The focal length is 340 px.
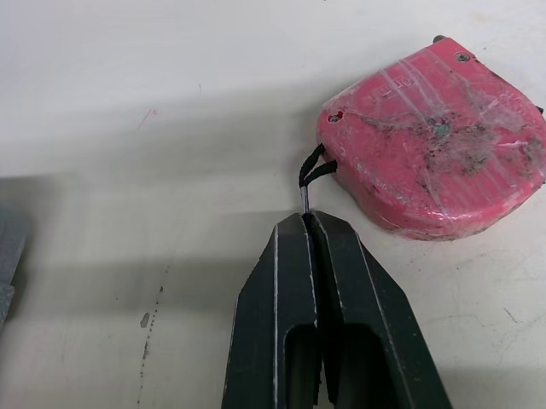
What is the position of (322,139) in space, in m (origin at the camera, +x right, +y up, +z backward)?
(0.015, 0.020, -0.101)

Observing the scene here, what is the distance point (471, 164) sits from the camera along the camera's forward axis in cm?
8.6

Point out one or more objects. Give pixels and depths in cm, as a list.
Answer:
- pink tape measure (434, 146): 9.0 cm

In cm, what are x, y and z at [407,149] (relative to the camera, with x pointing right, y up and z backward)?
(3.6, 1.5, -9.1)

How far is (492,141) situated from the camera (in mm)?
89

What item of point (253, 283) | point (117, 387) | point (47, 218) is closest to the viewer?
point (253, 283)

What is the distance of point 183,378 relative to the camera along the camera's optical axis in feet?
0.30

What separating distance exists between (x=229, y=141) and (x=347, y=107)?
4.7 centimetres

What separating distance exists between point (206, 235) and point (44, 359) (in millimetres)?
59

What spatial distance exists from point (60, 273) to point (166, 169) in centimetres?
5.0

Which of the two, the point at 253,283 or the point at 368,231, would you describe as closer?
the point at 253,283

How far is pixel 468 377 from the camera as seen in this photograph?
83 millimetres

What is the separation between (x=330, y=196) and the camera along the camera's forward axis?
0.356ft

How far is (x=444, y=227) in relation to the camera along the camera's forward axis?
0.08 metres

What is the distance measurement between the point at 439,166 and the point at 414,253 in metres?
0.03

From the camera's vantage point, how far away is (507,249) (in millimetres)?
95

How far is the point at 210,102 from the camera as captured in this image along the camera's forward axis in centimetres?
13.9
